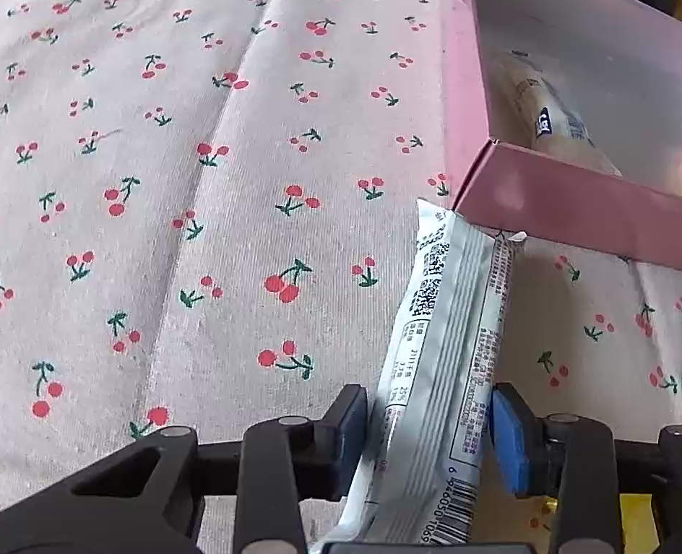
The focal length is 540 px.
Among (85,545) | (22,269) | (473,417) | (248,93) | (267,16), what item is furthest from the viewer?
(267,16)

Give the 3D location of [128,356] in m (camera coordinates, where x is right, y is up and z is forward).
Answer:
(-0.069, -0.025, 0.162)

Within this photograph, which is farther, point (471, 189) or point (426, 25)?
point (426, 25)

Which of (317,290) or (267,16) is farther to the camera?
(267,16)

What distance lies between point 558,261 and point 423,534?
13.0 centimetres

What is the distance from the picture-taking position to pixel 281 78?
0.238 meters

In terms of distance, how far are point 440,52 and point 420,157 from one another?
0.280 ft

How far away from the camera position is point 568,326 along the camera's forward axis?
19.2cm

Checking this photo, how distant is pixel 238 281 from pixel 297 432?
89 millimetres

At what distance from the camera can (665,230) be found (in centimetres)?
19.8

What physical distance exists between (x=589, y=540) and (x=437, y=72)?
24.6 centimetres

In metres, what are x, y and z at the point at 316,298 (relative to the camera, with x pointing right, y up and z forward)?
(-0.008, -0.007, 0.183)

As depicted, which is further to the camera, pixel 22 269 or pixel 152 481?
pixel 22 269

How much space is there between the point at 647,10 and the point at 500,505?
0.327 meters

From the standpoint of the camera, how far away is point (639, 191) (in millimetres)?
180

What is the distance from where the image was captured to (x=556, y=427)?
0.318 feet

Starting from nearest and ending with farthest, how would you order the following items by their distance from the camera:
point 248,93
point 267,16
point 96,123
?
1. point 96,123
2. point 248,93
3. point 267,16

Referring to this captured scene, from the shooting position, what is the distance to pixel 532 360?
0.182m

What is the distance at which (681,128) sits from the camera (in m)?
0.290

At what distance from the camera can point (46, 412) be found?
148mm

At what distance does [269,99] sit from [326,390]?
133 millimetres

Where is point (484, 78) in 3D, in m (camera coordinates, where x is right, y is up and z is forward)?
(0.052, 0.075, 0.188)

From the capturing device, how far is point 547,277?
7.98 inches
